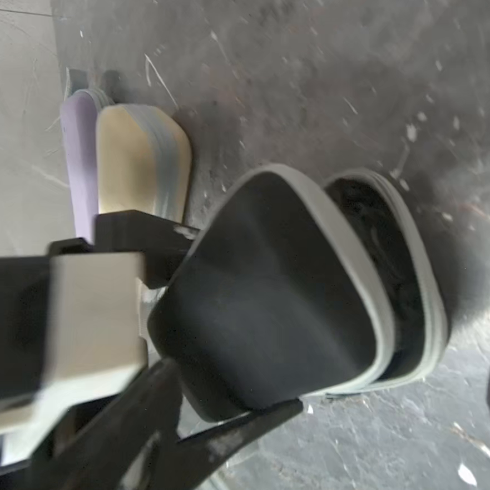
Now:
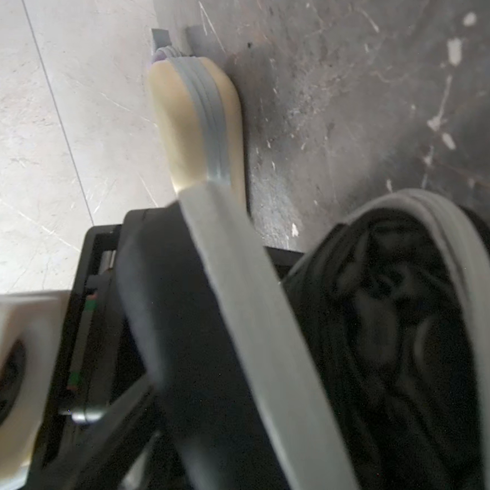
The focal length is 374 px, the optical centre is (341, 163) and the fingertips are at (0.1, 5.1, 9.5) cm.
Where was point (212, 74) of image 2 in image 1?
[169, 124]
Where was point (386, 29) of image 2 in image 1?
[363, 113]
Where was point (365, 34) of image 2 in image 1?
[345, 113]
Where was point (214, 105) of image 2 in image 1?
[171, 152]
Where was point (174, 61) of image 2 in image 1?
[129, 109]
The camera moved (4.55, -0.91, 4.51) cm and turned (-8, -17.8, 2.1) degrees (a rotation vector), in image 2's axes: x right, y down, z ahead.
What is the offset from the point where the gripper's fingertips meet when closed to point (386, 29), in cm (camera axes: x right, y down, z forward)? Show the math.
Same point in image 1: (363, 113)
Lens distortion: small
Corrected for the turn = (363, 113) rotated by (8, 17.8, -2.1) degrees = (485, 49)
Parallax in x = 485 - 386 = 99 px
Pixels from centre = 485 - 341 = 144 px
Depth = (focal length * move right - pixels from centre * move ahead) / parallax = (374 * 4.55 - 144 * 4.51) / 99 = (1701.7 - 649.44) / 99 = 1052.26 / 99 = 10.6 cm
Right of the camera ~ 1.3 cm
Down from the camera ~ -3.5 cm
Offset = (right, down, depth) - fingertips = (1.3, -3.5, 10.6) - (0.1, 5.1, 9.5) = (1.2, -8.6, 1.1) cm
Between the fingers? no
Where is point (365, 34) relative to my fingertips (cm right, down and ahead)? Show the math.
Same point in image 1: (345, 113)
Lens distortion: small
Corrected for the turn = (345, 113) rotated by (8, 17.8, -2.1) degrees = (465, 51)
Parallax in x = 465 - 365 = 100 px
Pixels from centre = 465 - 341 = 124 px
Depth = (focal length * move right - pixels from centre * move ahead) / parallax = (374 * 4.55 - 124 * 4.51) / 100 = (1701.7 - 559.24) / 100 = 1142.46 / 100 = 11.4 cm
Right of the camera ~ 0.7 cm
Down from the camera ~ -3.7 cm
Offset = (right, down, depth) - fingertips = (0.7, -3.7, 11.4) - (0.1, 5.1, 9.5) = (0.6, -8.8, 1.9) cm
Between the fingers? no
